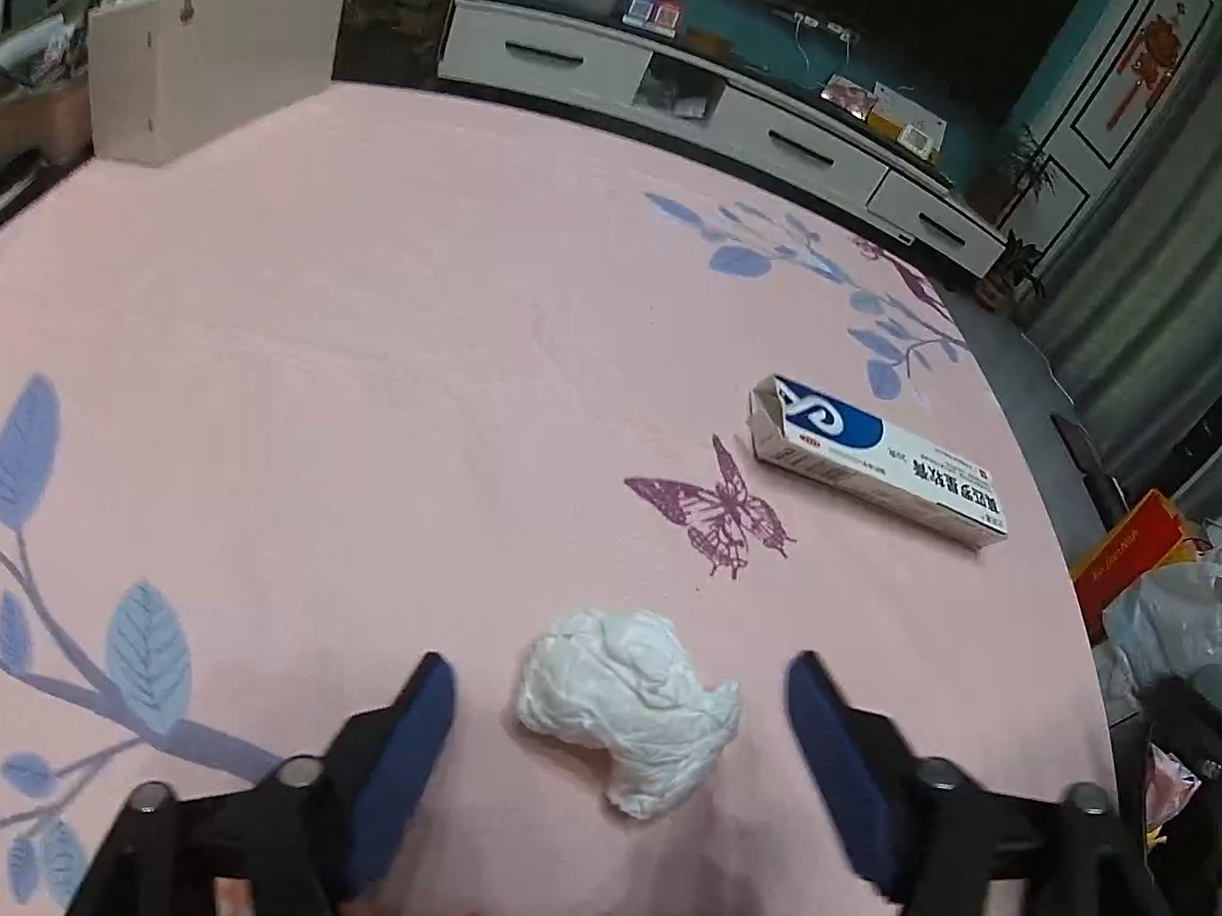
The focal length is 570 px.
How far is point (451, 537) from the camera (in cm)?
16.3
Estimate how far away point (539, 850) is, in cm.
12.3
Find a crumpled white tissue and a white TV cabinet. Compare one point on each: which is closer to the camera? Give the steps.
Crumpled white tissue: pixel (629, 711), depth ≈ 12.8 cm
White TV cabinet: pixel (732, 117), depth ≈ 141.9 cm
Compare the depths: 12.8 < 141.9
Answer: crumpled white tissue
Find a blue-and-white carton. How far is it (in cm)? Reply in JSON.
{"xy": [879, 458], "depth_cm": 21.8}
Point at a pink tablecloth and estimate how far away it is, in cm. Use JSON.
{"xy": [362, 365], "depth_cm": 18.6}
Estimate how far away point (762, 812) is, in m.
0.145
